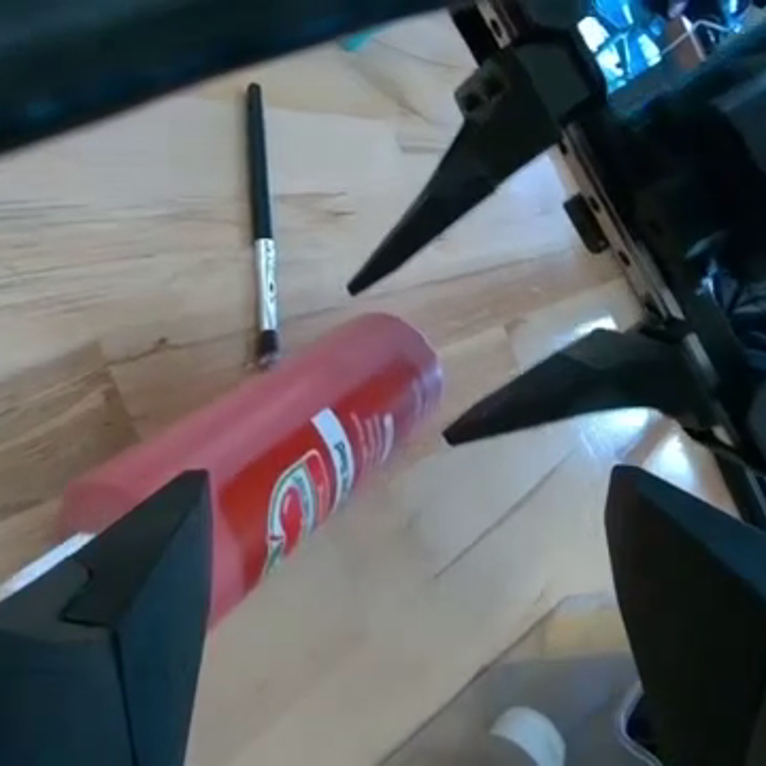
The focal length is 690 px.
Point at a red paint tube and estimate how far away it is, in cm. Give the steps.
Pixel: (290, 439)
Opposite edges: (184, 418), (276, 564)
Size in the image = sqrt((276 - 184)^2 + (564 - 418)^2) = 173 px
Physical size ≈ 4.6 cm
Distance = focal length * physical size / size in the image = 690 * 4.6 / 173 = 18.3 cm
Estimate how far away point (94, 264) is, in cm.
22.3
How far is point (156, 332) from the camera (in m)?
0.232
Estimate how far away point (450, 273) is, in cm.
39.1
